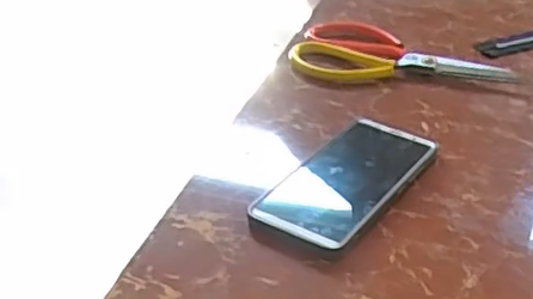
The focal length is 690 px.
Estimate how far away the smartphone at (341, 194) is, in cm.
51.1
